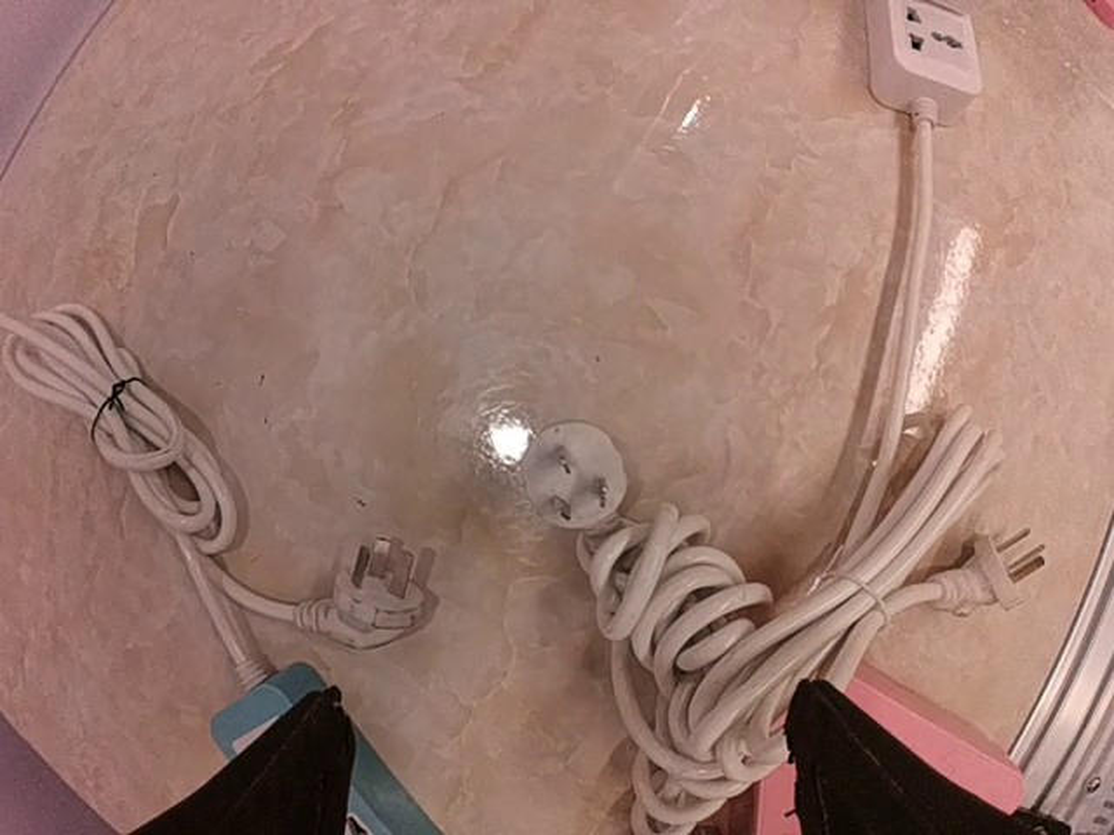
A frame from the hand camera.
If fog creeps into the image from the top edge, which of the teal power strip or the plug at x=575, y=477 is swallowed first? Answer: the plug
Seen from the reverse side of a transparent slide of this photo, which side of the plug is the teal power strip on: right or left? Answer: right
If the plug tows the teal power strip behind it, which way is the pair heading in the image, left or right? Answer: right
